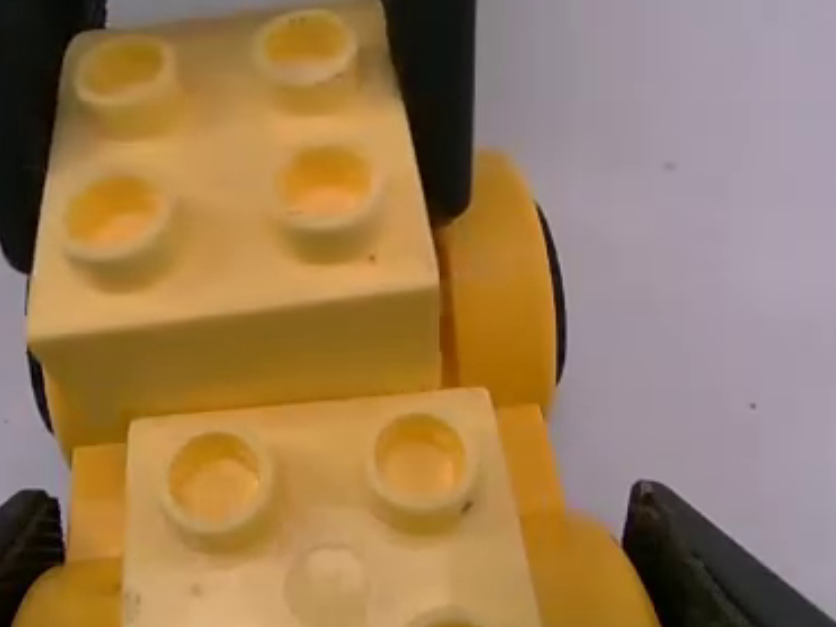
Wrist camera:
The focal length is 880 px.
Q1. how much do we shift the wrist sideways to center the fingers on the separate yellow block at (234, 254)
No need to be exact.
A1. 9 millimetres left

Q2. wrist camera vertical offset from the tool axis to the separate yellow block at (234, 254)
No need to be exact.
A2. 37 millimetres up

